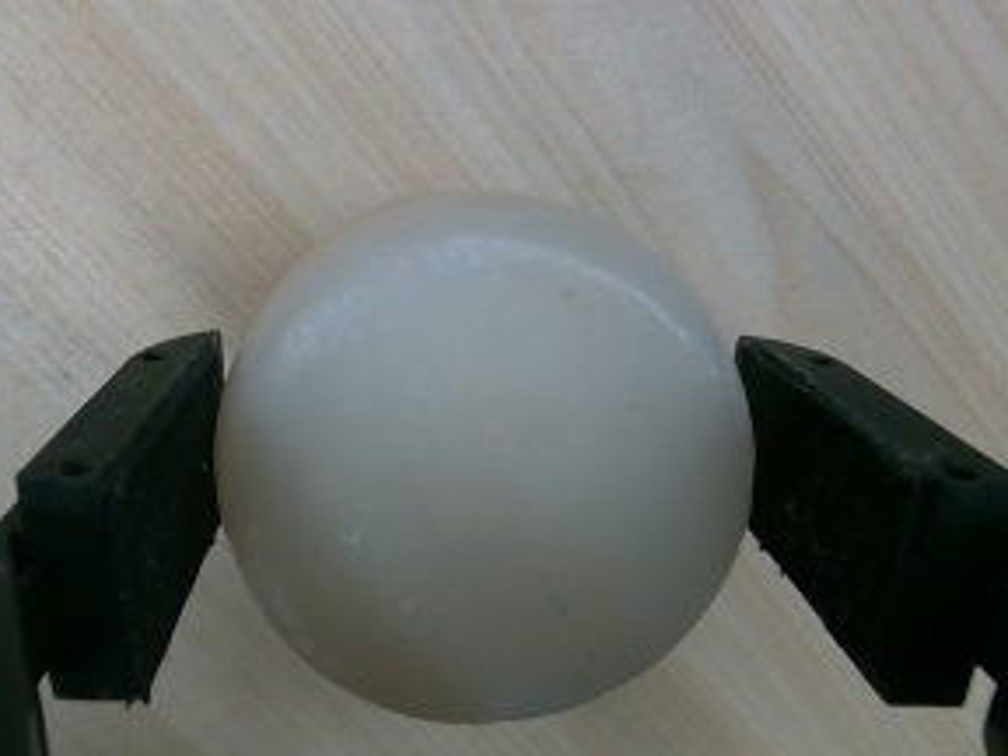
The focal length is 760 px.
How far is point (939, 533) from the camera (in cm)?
6.6
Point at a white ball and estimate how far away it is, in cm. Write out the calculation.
Pixel: (488, 432)
Opposite edges: (218, 458), (750, 458)
Apparent size = 750 − 218 = 532 px
Physical size ≈ 5.7 cm
Depth = focal length × physical size / apparent size = 760 × 5.7 / 532 = 8.1 cm
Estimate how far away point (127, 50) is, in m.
0.123
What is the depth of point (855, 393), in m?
0.080
